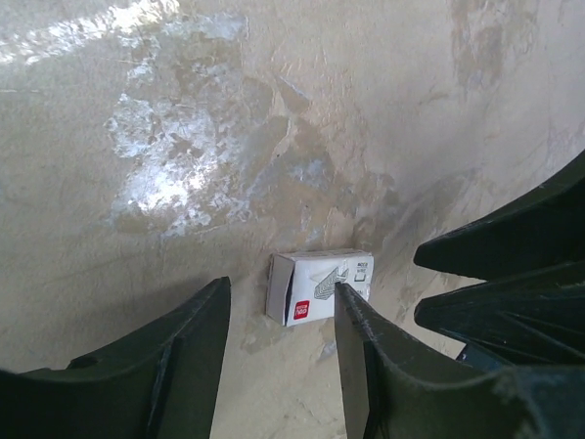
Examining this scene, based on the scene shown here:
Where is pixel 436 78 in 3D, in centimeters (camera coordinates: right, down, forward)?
(9.0, -8.8, 23.5)

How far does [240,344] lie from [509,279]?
12.3 cm

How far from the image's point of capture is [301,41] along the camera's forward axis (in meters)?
0.17

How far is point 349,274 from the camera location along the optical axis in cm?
18.8

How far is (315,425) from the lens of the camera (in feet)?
0.73

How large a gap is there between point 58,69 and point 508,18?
304 millimetres

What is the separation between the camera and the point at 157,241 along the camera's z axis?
140 millimetres

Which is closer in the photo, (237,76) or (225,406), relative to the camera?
(237,76)

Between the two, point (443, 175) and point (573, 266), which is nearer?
point (573, 266)

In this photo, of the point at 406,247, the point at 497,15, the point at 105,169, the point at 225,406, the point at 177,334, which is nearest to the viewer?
the point at 177,334

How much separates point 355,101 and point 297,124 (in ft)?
0.13

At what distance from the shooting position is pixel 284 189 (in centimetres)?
17.3

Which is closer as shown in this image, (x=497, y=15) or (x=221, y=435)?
(x=221, y=435)

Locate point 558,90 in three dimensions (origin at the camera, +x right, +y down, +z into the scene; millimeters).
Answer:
(268, -131, 376)

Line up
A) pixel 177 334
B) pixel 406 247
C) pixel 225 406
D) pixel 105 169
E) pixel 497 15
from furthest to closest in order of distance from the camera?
1. pixel 497 15
2. pixel 406 247
3. pixel 225 406
4. pixel 105 169
5. pixel 177 334

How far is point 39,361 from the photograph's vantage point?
0.400 feet

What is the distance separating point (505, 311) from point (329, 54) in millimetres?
139

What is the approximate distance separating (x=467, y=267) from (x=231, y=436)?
0.15m

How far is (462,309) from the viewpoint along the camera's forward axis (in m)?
0.17

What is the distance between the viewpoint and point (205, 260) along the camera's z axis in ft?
0.51

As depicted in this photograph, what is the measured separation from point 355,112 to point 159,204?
0.11 meters

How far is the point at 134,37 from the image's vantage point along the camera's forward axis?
123 mm

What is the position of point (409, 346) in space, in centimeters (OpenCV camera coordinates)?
(2.6, 2.8, 8.2)
